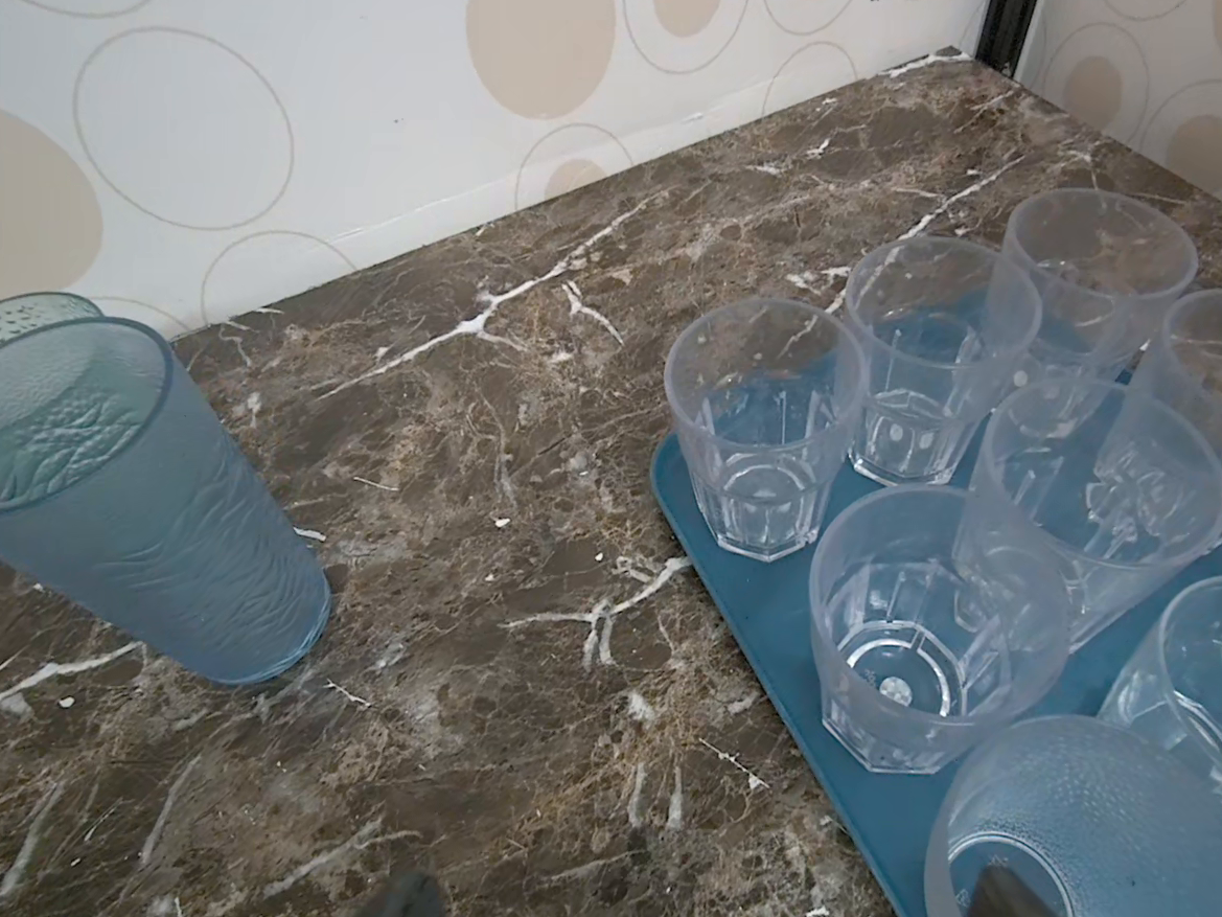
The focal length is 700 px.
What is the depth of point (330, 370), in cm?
43.6
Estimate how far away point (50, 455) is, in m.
0.27
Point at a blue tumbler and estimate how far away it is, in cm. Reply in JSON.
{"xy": [174, 546], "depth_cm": 24.8}
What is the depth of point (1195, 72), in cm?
55.0
